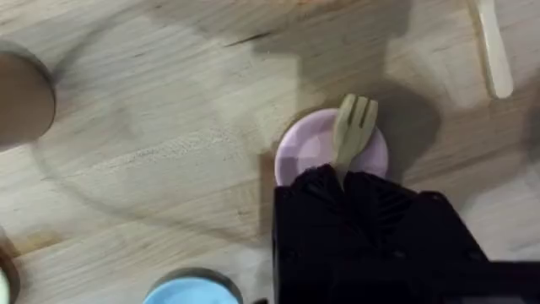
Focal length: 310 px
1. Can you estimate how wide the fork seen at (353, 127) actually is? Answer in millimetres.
24mm
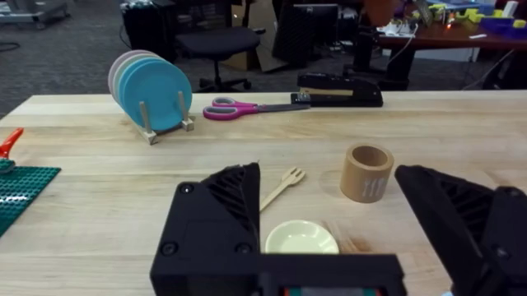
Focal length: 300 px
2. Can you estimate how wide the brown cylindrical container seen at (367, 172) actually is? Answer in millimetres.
55mm
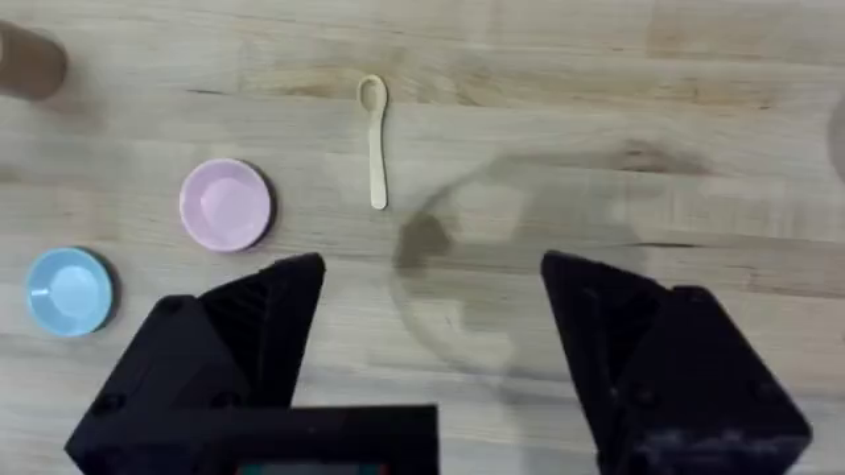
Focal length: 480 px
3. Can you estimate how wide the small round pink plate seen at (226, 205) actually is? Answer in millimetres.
83mm
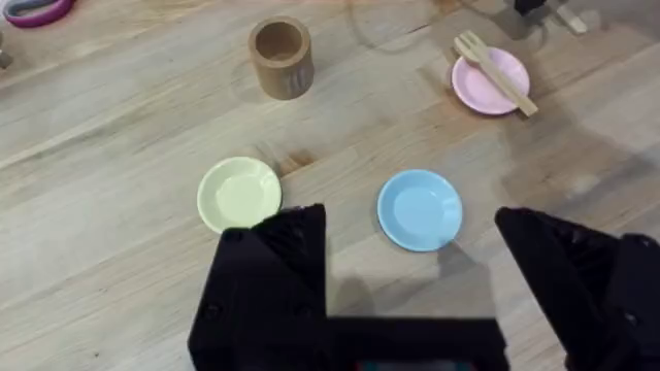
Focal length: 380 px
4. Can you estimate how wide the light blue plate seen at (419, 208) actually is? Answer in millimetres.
79mm
